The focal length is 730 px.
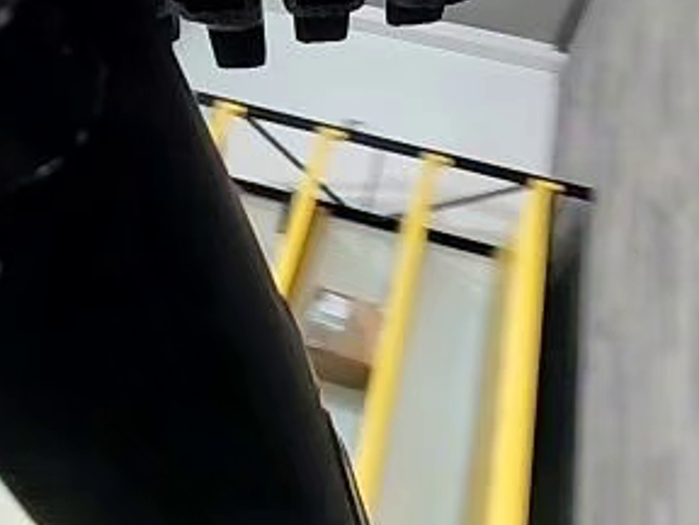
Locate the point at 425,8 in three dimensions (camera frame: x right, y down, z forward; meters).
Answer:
(0.013, -0.045, 0.132)

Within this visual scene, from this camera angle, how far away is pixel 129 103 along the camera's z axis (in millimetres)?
59

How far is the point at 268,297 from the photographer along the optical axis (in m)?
0.076

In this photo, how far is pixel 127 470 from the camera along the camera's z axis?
7.2cm

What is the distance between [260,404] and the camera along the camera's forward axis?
2.94 inches

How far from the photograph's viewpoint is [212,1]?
0.111m

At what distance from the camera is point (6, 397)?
65mm

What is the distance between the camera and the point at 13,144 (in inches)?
2.16

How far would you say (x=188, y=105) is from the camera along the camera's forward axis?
6.7cm

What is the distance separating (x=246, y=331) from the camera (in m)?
0.072
